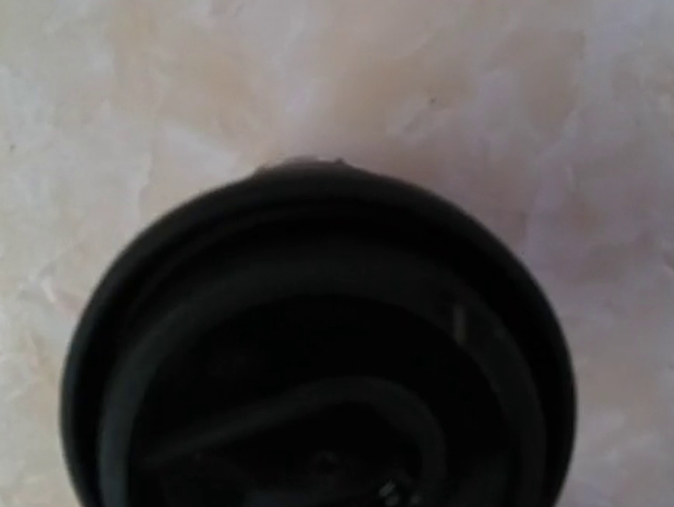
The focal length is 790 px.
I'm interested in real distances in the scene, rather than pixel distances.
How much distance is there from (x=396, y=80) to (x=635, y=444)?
0.152 metres

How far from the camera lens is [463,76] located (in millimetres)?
226

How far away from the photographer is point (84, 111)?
224 mm

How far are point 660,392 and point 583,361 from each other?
3.3 centimetres

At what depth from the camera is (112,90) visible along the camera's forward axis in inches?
8.76

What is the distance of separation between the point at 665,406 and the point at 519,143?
0.357ft

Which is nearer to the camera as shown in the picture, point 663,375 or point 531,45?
point 531,45

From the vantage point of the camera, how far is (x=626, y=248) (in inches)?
9.59

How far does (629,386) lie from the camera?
0.258m

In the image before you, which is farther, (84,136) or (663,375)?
(663,375)

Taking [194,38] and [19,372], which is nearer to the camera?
[194,38]

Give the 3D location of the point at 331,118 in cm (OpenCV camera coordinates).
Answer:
(-0.2, -3.9, 22.8)

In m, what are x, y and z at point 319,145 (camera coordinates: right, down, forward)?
(-0.005, -0.031, 0.230)

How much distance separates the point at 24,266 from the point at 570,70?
17.6 cm

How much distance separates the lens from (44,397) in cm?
24.8

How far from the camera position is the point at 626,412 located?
261 millimetres

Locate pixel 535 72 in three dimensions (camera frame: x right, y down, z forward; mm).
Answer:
(59, -54, 227)

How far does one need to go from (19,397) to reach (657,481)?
8.80 inches

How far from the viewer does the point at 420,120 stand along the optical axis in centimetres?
22.9

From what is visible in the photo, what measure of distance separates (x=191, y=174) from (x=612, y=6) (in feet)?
0.443

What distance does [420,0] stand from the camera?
0.720 feet
